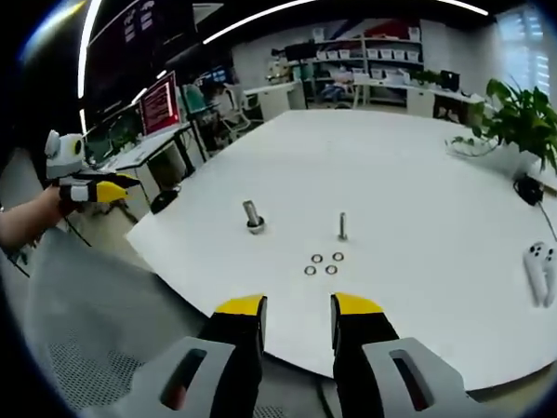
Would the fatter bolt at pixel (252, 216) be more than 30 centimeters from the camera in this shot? yes
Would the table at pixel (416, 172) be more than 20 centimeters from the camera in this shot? yes
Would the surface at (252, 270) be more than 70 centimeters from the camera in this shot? no
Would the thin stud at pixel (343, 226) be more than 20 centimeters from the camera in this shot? yes
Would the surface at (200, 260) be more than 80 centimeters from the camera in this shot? no
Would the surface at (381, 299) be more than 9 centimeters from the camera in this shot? yes
